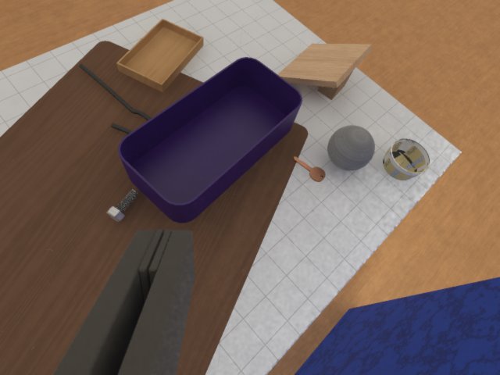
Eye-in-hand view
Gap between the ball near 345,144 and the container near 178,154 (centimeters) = 6
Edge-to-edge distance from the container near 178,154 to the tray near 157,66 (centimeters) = 7
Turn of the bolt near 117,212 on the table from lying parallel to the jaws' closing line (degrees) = 58
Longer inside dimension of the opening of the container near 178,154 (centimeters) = 25
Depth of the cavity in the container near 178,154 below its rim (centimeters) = 6
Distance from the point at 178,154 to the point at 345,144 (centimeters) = 24
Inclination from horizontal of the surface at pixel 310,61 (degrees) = 31
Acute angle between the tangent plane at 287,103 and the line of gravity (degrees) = 0
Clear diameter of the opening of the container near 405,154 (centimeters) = 6
